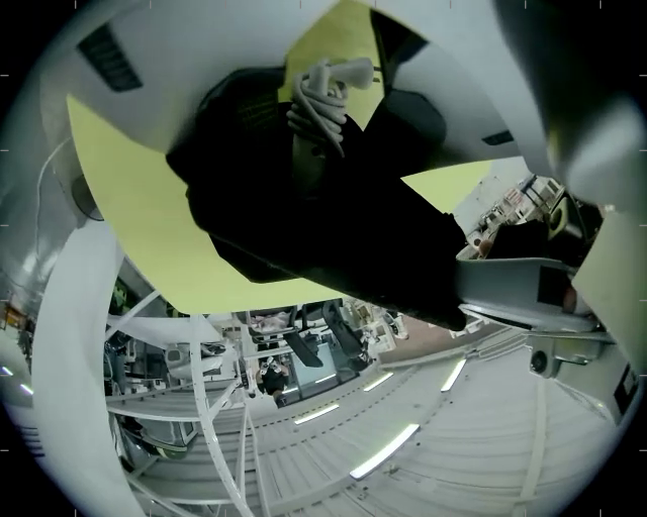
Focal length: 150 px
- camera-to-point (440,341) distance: 3.43 metres.
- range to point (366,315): 3.28 metres.
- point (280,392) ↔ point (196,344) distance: 2.33 metres.
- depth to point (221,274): 0.26 metres.
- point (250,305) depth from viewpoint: 0.40 metres.
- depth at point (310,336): 5.06 metres.
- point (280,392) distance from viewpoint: 1.93 metres.
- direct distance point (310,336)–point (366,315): 2.72 metres.
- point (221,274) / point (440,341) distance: 5.39 metres.
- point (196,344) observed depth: 0.46 metres.
